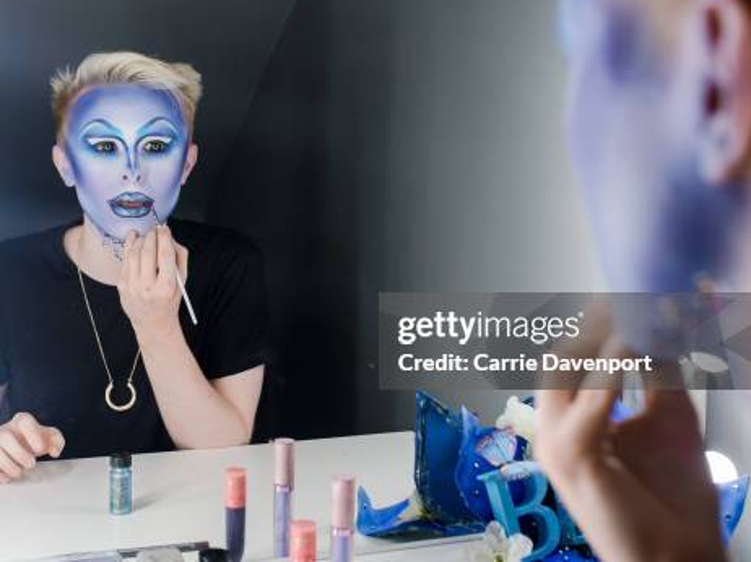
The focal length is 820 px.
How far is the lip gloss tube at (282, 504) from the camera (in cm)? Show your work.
Edge pixels: (284, 437), (282, 557)
True span ≈ 12.8 cm
Apparent span = √((284 - 282)² + (557 - 437)²) = 120 px
Distance = focal length · true span / apparent span = 820 · 12.8 / 120 = 87.5 cm
